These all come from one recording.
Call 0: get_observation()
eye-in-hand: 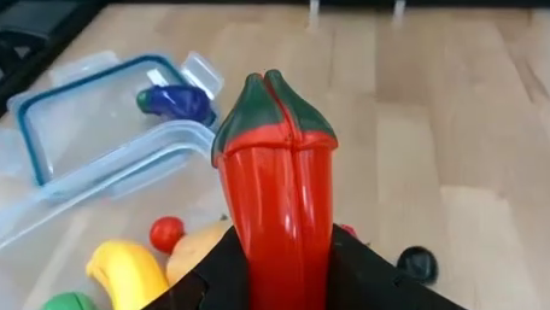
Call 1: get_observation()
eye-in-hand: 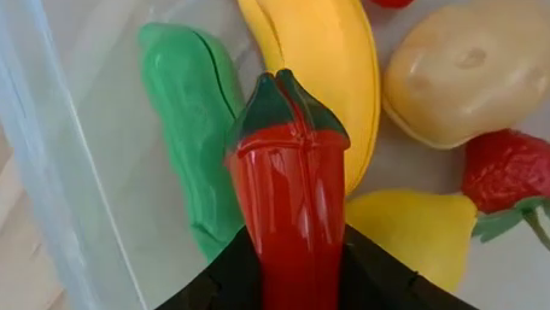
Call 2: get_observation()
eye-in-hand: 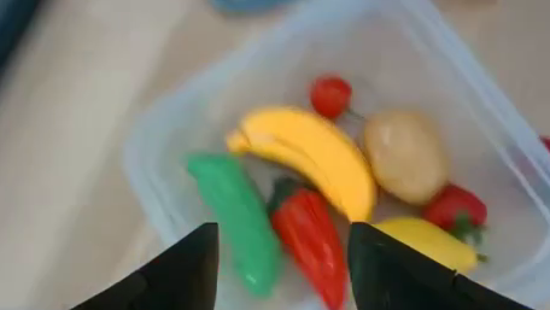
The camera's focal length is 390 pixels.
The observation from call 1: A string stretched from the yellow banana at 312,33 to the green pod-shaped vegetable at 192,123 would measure 4.6 cm.
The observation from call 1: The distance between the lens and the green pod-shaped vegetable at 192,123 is 12.4 cm.
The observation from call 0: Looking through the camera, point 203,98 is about 34.8 cm away.
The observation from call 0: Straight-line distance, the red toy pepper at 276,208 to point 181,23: 49.0 cm.
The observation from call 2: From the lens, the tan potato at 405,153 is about 21.2 cm away.
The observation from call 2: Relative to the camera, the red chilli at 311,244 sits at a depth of 21.5 cm.
